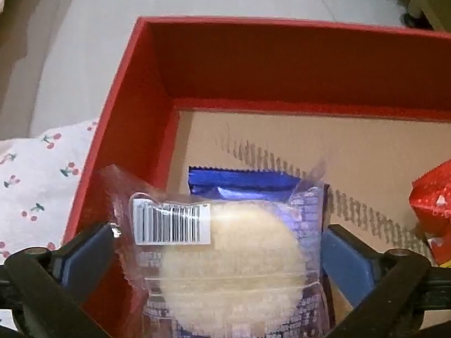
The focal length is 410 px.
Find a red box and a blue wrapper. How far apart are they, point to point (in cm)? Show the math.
Red box: at (353, 52), depth ~ 23.8 cm
Blue wrapper: at (248, 181), depth ~ 22.5 cm
Gap across the image ~ 10.0 cm
Depth gap = 23.8 - 22.5 = 1.3 cm
Straight-line distance = sqrt(gap across the image**2 + depth gap**2) = sqrt(10.0**2 + 1.3**2) = 10.1 cm
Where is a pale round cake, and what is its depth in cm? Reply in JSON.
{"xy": [221, 272], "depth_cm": 11.9}
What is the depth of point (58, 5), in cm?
91.0
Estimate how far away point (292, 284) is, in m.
0.118
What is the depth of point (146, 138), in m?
0.237
